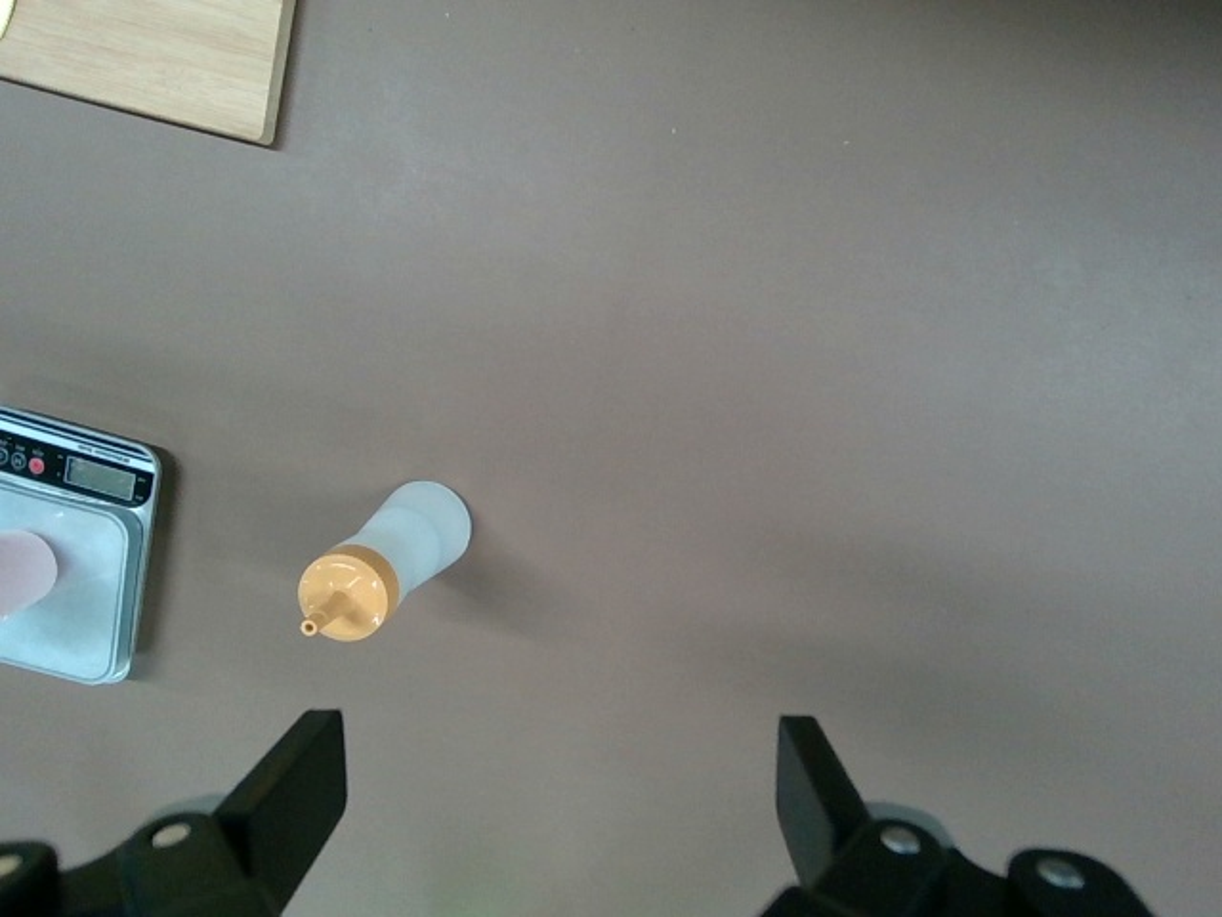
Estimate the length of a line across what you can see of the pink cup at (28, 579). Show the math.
Actual span ≈ 5.3 cm
Edge pixels: (28, 533), (28, 606)
Span in the image = 606 - 533 = 73 px
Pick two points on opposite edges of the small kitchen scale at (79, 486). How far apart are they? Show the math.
Actual span ≈ 20.1 cm
Edge pixels: (80, 426), (80, 681)
Span in the image = 681 - 426 = 255 px
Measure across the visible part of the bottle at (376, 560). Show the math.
Actual span ≈ 4.9 cm
Edge pixels: (354, 535), (405, 593)
Span in the image = √((405 - 354)² + (593 - 535)²) = 77 px
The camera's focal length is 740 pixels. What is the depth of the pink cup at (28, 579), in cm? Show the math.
Depth = focal length × actual span / span in the image = 740 × 5.3 / 73 = 53.7 cm
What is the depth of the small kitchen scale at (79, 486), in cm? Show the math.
Depth = focal length × actual span / span in the image = 740 × 20.1 / 255 = 58.3 cm
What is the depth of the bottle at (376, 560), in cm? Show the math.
Depth = focal length × actual span / span in the image = 740 × 4.9 / 77 = 47.1 cm
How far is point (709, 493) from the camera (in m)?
0.557
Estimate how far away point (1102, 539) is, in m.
0.544
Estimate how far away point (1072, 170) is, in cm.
50.0
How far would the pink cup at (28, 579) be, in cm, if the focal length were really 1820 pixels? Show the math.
Depth = focal length × actual span / span in the image = 1820 × 5.3 / 73 = 132.1 cm
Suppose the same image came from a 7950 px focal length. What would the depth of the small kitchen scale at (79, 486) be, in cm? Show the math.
Depth = focal length × actual span / span in the image = 7950 × 20.1 / 255 = 626.6 cm
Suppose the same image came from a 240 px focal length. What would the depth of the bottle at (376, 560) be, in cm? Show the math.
Depth = focal length × actual span / span in the image = 240 × 4.9 / 77 = 15.3 cm
